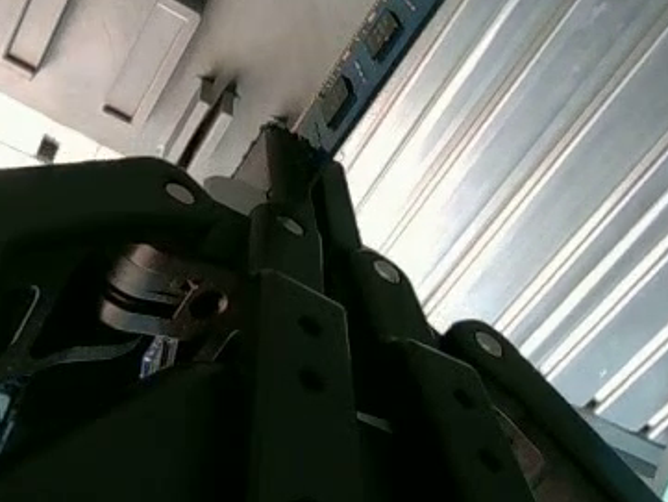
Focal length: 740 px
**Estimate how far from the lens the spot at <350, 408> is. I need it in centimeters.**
8.7 centimeters.

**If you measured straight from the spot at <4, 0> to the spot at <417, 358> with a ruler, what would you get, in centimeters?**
24.4 centimeters.

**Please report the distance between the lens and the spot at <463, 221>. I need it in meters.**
0.351 meters.

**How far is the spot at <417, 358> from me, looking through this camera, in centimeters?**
10.4 centimeters.

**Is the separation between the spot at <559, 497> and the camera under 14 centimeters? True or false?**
True.

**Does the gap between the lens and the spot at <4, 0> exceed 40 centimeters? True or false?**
False.

